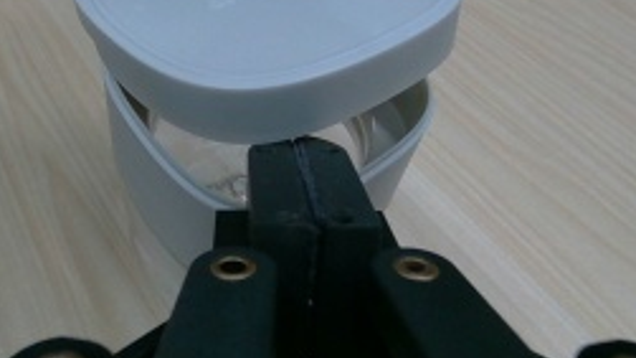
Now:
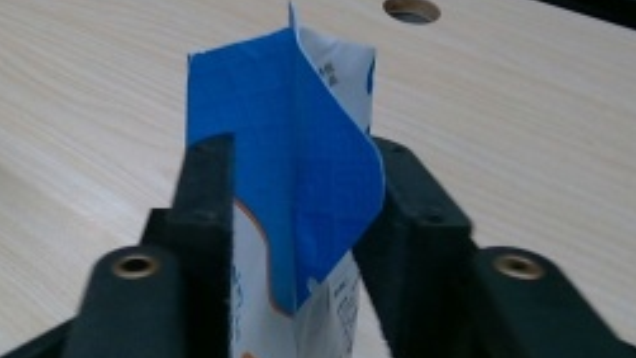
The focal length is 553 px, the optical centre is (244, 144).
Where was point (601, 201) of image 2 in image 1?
out of view
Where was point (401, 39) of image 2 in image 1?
out of view
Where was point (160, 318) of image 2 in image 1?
on the gripper
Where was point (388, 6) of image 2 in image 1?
out of view
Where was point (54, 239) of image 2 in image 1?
out of view
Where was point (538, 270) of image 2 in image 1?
on the gripper
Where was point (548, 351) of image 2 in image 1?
on the gripper
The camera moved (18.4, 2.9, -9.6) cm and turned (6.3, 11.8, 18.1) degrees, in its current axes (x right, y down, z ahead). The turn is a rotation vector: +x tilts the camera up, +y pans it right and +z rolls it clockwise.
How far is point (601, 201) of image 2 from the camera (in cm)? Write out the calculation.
In image 1: out of view, so can't triangulate
Depth by eye ~ 33.2 cm
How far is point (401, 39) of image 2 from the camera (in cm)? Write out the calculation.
In image 1: out of view, so can't triangulate
Depth by eye ~ 45.2 cm
